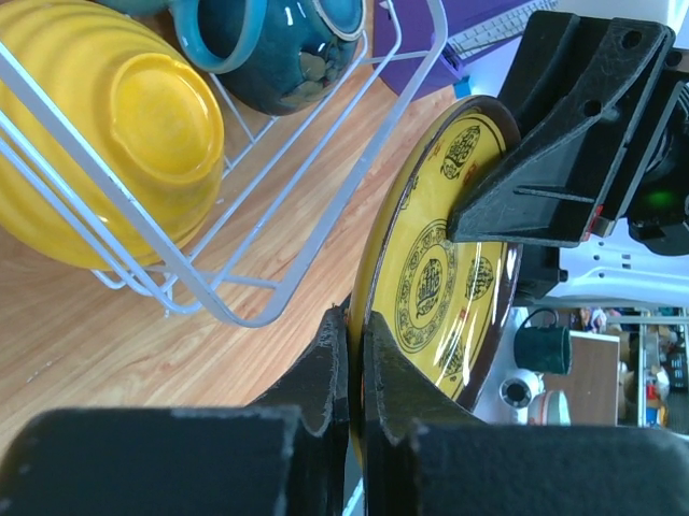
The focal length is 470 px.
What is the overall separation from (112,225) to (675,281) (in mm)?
495

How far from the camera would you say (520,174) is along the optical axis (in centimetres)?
19.2

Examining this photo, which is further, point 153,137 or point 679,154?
point 679,154

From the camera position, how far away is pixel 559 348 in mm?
772

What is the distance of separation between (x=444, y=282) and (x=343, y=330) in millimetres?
93

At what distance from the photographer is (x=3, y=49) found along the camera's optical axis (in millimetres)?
116

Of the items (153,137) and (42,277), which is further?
(42,277)

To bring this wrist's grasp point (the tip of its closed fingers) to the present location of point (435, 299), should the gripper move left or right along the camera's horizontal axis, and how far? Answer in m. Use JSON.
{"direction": "right", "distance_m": 0.035}

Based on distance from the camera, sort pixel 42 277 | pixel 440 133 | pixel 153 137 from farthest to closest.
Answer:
1. pixel 42 277
2. pixel 153 137
3. pixel 440 133

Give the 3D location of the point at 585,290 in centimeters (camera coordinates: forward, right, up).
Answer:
(46.9, 24.8, -3.4)

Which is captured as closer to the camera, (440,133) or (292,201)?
(440,133)

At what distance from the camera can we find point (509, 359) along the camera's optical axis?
803 mm

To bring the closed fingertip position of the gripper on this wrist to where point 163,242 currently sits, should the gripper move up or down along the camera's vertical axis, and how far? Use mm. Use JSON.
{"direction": "up", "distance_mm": 24}

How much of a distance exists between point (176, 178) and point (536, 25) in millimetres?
181

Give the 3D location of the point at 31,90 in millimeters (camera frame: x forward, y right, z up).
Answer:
(122, -80, 43)

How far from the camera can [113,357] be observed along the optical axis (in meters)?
0.252

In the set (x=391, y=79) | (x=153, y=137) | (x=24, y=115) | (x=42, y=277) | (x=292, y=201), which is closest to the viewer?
(x=24, y=115)

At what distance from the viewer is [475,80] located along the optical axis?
734 mm

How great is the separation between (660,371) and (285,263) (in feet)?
15.474

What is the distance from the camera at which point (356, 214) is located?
17.81 inches

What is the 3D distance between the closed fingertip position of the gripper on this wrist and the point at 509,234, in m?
0.095

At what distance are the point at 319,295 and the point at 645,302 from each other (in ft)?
1.142

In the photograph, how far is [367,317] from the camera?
0.126 metres

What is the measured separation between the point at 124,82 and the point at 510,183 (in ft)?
0.527

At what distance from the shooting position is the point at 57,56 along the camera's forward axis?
180 millimetres

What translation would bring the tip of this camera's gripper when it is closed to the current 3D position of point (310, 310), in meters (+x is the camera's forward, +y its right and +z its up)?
(0.237, -0.032, -0.024)

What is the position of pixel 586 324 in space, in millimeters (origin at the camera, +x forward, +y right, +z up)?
(4167, 2222, -609)
